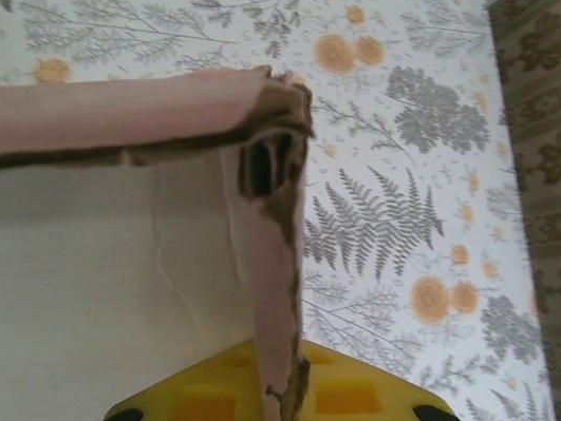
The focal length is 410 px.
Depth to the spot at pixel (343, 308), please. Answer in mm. 334mm or so.
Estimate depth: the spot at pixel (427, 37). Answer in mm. The camera is 433mm from the spot at pixel (427, 37).
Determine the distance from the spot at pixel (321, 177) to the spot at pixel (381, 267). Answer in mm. About 93mm.
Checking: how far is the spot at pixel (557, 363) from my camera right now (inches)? It's roughly 17.9in from the lens.
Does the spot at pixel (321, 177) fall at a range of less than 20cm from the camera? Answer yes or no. No
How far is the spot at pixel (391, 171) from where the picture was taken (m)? I'd say 0.380m.
